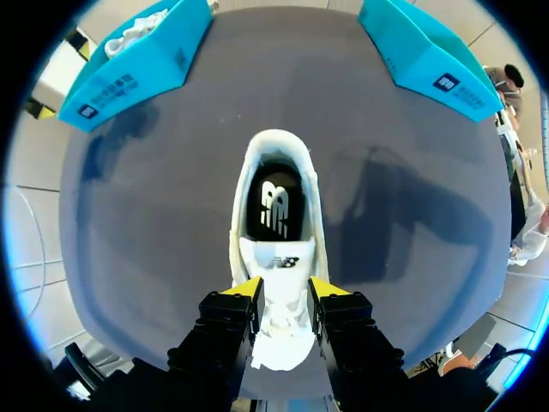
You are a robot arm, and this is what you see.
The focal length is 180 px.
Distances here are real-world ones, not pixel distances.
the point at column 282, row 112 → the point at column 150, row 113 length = 25.2 centimeters.
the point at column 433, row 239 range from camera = 24.2 centimeters.
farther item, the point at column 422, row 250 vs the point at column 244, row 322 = The point at column 422, row 250.
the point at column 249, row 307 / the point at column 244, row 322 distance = 0.9 centimeters.
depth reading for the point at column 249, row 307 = 8.1 centimeters.
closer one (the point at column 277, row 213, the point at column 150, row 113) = The point at column 277, row 213.
